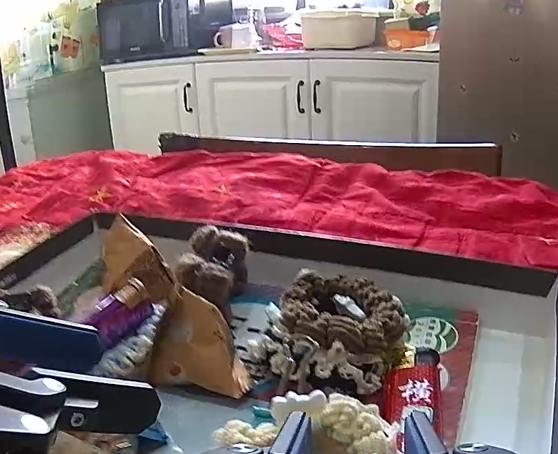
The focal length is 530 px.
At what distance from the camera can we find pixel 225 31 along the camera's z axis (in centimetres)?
193.1

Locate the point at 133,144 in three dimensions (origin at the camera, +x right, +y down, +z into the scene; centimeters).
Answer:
(-61.0, -35.2, 215.4)

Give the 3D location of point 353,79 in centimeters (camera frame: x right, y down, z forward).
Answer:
(23.0, -48.7, 168.7)

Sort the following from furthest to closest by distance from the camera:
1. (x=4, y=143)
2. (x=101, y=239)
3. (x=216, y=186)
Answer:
(x=4, y=143), (x=216, y=186), (x=101, y=239)

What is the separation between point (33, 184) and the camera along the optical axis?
23.94 inches

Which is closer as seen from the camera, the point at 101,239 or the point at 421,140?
the point at 101,239

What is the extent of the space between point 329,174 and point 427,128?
1241mm

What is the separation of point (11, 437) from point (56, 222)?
0.404m

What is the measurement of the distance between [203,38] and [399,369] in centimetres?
195.8

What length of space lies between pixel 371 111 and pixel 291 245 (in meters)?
1.467

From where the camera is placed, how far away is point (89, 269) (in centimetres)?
36.7

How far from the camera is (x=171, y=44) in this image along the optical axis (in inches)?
75.51

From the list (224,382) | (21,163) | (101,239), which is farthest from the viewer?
(21,163)

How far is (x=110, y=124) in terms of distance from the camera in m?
2.284

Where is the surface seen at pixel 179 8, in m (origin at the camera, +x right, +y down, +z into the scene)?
(-0.387, -0.812, 1.850)

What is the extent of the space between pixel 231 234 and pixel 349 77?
4.920ft

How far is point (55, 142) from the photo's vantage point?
2.119m

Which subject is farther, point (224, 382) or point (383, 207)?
point (383, 207)

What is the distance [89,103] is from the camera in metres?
2.208

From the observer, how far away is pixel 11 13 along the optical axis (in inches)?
70.75

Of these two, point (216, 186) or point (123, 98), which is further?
point (123, 98)

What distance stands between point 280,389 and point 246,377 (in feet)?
0.054

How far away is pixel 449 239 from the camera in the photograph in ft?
1.249
